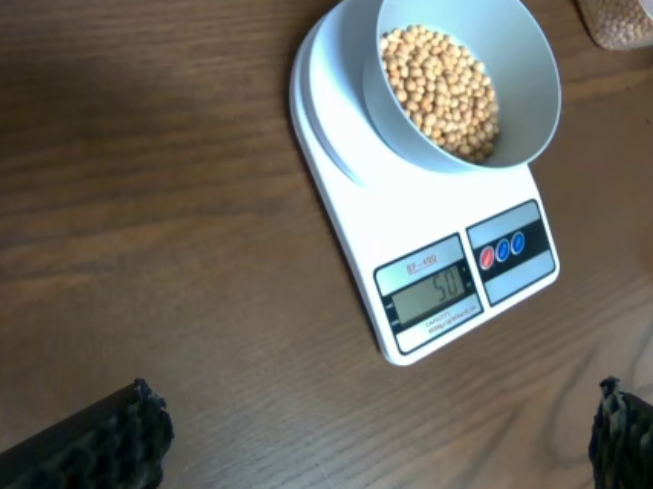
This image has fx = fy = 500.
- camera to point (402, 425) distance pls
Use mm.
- 303 mm from the camera.
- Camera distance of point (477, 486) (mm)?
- Somewhere near 312 mm.
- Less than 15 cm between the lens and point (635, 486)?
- Yes
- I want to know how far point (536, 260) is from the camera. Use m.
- Close to 0.338 m.
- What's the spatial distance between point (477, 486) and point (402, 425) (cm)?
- Straight line: 6.9 cm.
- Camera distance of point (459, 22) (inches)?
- I'd say 11.9 in.
